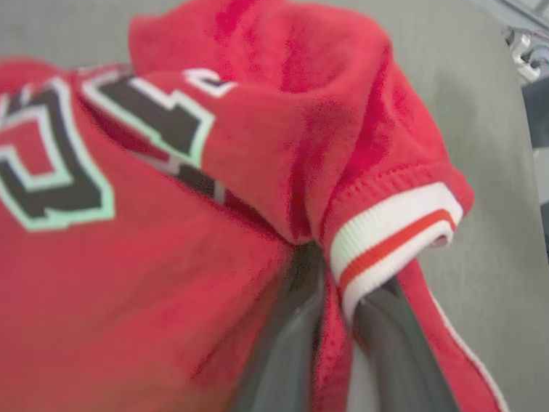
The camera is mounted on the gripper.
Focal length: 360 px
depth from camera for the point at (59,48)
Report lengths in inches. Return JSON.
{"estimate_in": 7.0}
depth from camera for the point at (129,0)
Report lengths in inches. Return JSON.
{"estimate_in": 7.9}
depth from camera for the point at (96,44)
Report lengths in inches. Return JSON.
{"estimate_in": 7.2}
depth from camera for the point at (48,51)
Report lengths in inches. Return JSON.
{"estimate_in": 6.9}
